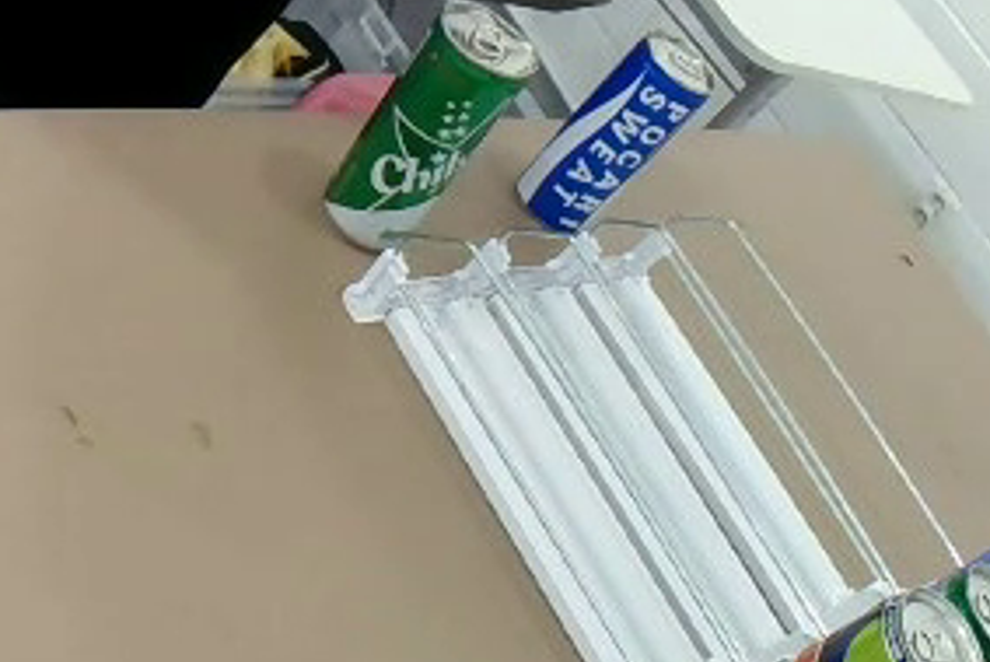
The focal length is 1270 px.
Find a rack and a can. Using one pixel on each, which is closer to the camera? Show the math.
Rack: pixel (683, 523), depth ≈ 67.1 cm
Can: pixel (474, 68), depth ≈ 55.4 cm
Depths: 55.4 < 67.1
Answer: can
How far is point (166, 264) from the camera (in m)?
0.55
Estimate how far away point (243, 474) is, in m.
0.52
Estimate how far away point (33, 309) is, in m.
0.49
